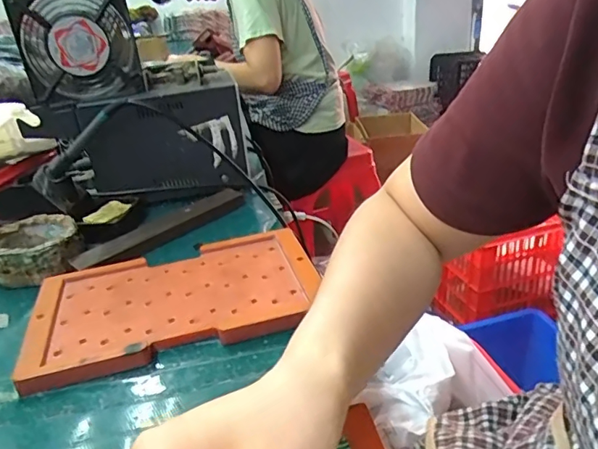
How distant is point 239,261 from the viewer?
47.5 cm

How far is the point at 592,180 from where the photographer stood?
22.7 cm

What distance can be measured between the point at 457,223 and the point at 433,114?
2.504 m

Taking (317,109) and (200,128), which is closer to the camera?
(200,128)

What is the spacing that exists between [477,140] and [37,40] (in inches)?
19.92

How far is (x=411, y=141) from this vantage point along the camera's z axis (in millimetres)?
2199

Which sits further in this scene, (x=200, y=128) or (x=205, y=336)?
(x=200, y=128)

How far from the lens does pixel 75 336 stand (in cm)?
39.3

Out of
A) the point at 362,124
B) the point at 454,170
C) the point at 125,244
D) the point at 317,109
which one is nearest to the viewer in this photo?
the point at 454,170

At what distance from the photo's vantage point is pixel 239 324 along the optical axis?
0.393 metres

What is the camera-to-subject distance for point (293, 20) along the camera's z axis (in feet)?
4.132

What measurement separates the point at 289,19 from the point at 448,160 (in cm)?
105.5

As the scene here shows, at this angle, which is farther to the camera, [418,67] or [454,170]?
[418,67]

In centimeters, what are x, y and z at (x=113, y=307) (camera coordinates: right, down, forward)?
(-15.7, 7.0, 42.3)

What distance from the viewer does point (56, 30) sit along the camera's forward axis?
51.5cm

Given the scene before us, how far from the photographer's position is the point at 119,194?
0.598m

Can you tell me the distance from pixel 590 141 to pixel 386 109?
2540 mm

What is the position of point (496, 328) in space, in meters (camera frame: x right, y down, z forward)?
(0.443, 0.232, 1.120)

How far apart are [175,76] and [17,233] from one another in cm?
25.4

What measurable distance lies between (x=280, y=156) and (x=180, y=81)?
0.736 metres

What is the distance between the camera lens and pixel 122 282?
0.458 metres

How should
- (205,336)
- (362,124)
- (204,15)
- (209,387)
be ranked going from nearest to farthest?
(209,387)
(205,336)
(362,124)
(204,15)

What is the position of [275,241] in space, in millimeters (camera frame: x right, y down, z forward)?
(-24, 17, 497)
